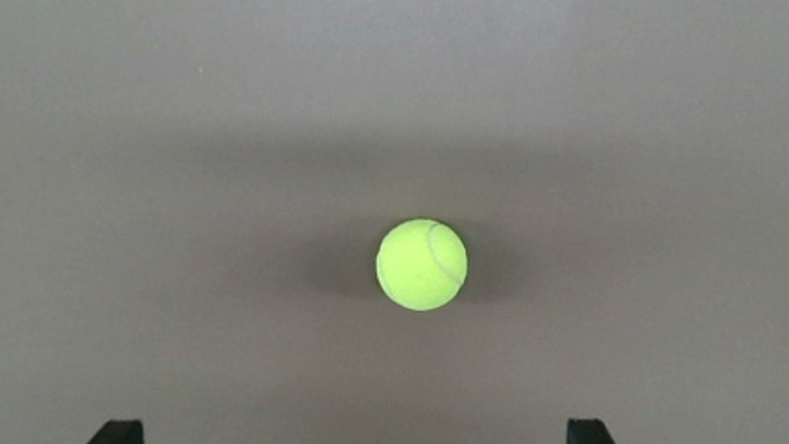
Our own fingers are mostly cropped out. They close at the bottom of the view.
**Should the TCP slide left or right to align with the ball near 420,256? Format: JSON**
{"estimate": "right"}

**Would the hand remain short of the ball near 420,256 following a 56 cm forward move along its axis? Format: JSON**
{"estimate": false}

